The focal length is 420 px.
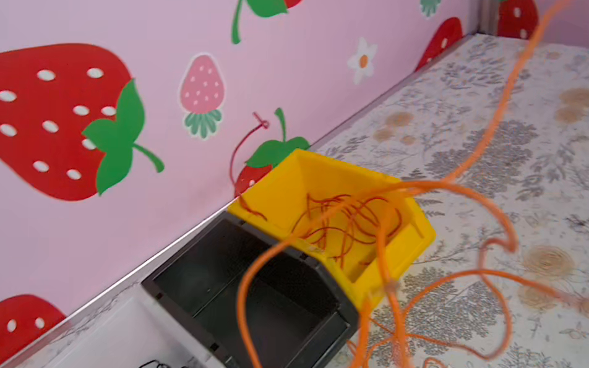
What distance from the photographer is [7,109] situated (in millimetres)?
419

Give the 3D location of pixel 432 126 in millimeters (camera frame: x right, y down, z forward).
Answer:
(190, -70, 629)

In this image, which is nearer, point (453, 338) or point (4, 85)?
point (453, 338)

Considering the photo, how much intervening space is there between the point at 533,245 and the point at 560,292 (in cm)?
5.6

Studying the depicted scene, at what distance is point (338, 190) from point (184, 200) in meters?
0.226

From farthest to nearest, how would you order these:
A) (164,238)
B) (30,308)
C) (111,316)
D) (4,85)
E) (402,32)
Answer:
(402,32)
(164,238)
(30,308)
(4,85)
(111,316)

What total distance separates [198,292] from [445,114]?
0.426 m

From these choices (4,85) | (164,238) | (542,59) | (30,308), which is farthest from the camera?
(542,59)

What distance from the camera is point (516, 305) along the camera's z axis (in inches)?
15.22

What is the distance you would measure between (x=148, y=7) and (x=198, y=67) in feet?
0.284

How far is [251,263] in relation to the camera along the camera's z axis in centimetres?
46.8

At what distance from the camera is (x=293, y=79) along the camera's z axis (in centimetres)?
63.9

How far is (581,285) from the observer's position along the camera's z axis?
0.390 m

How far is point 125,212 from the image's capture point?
533mm

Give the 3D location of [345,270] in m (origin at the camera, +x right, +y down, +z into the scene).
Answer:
(0.054, 0.091, 0.453)

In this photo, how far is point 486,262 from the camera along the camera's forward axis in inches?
16.92

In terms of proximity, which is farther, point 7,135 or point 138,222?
point 138,222

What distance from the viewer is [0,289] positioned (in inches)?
18.04

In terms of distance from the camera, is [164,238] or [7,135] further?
[164,238]

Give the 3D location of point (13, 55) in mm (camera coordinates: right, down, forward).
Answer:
(-284, -120, 412)

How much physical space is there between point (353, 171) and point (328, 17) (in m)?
0.279

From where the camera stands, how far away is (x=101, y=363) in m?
0.372

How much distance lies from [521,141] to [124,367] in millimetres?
528
